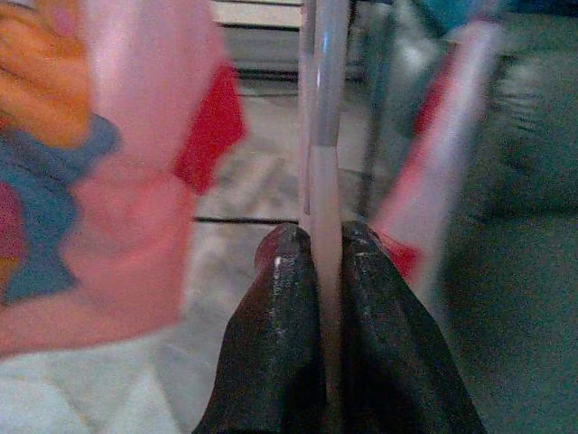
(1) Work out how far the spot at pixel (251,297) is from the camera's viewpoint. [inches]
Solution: about 2.7 in
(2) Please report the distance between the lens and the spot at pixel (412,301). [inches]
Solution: about 2.6 in
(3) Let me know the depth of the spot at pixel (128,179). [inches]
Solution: about 15.3 in
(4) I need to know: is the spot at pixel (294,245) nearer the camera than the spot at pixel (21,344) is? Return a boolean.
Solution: true
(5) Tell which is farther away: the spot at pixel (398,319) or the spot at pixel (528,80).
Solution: the spot at pixel (528,80)
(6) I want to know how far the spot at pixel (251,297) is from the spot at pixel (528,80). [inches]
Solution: about 21.6 in
